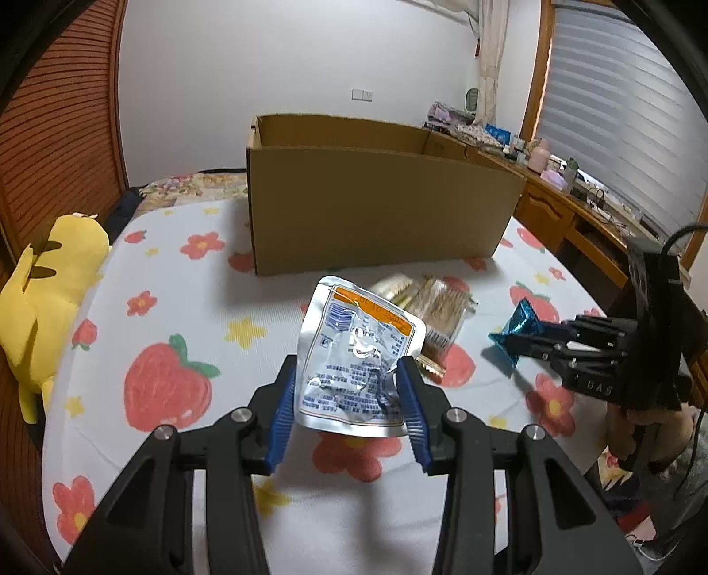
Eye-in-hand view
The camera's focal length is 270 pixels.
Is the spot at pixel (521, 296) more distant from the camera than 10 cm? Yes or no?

Yes.

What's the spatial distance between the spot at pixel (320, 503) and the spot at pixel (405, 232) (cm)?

About 24.2 cm.

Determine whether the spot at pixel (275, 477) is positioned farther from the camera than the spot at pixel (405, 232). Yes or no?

No.

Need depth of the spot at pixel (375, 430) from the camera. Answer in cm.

About 10.8 cm.

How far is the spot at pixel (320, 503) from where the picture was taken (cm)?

About 11.8 cm.

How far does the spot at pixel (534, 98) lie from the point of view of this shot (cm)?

About 124.5 cm.

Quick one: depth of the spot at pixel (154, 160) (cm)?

About 147.7 cm.

